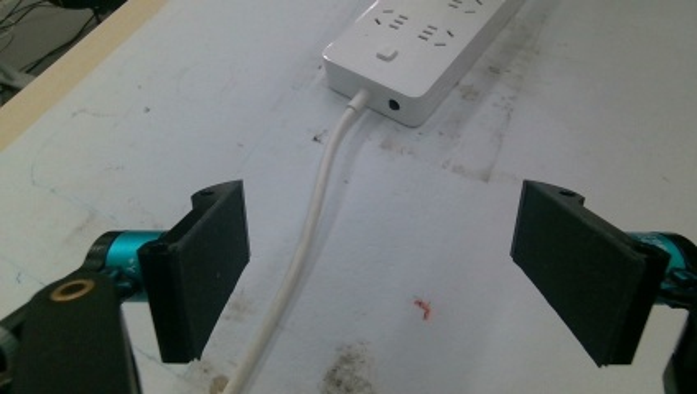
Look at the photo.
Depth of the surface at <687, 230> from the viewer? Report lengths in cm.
19.2 cm

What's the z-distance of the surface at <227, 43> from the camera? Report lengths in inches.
13.0 in

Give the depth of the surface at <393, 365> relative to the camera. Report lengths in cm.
17.3 cm

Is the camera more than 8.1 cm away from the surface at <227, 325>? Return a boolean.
True

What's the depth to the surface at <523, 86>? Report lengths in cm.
25.8 cm

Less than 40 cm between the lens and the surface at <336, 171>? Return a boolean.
True

